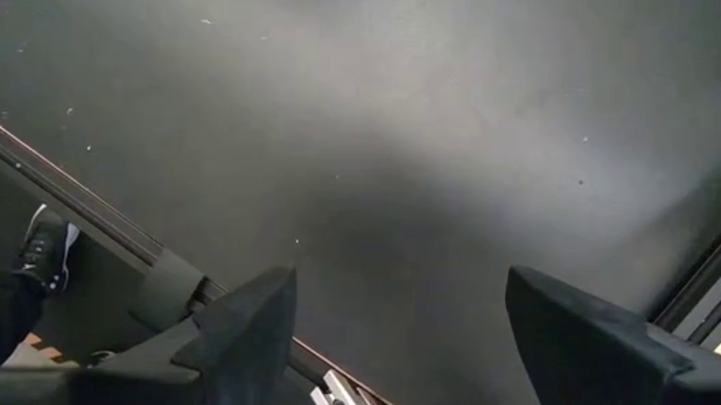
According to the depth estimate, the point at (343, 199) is 21.4 cm from the camera.
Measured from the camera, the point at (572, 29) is 19.9 cm away.
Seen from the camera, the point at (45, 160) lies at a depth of 22.0 cm.
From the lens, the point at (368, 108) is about 20.9 cm away.
